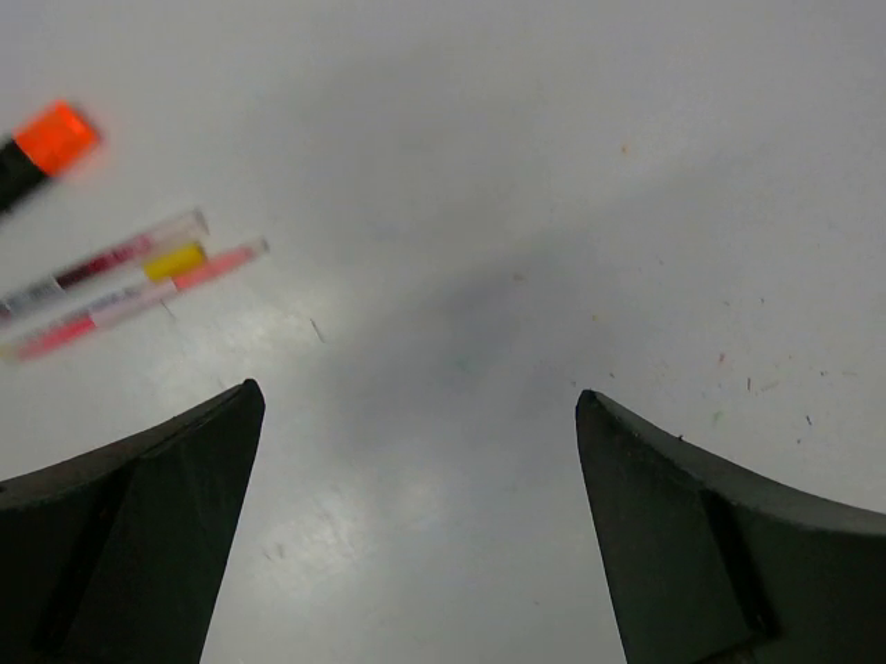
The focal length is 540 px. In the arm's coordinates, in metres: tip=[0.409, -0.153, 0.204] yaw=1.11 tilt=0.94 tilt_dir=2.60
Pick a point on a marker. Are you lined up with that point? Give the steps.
Marker: pixel (105, 311)
Spot straight below the gripper: (397, 378)
Gap right in the image ≈ -0.171 m
Gap up in the image ≈ 0.037 m
Image right, in the arm's axes = (cos(yaw), sin(yaw)) = (cos(1.11), sin(1.11)) = (0.445, 0.896)
Image up, in the arm's axes = (-sin(yaw), cos(yaw)) = (-0.896, 0.445)
Move = gap right × image right + gap up × image up = -0.171 × (0.445, 0.896) + 0.037 × (-0.896, 0.445) = (-0.109, -0.137) m
Goal = tip + move = (0.409, -0.153) + (-0.109, -0.137) = (0.300, -0.290) m
Length of the move = √((-0.109)² + (-0.137)²) = 0.175 m
Lined up (within 0.02 m)? 0.175 ≥ 0.02, so no
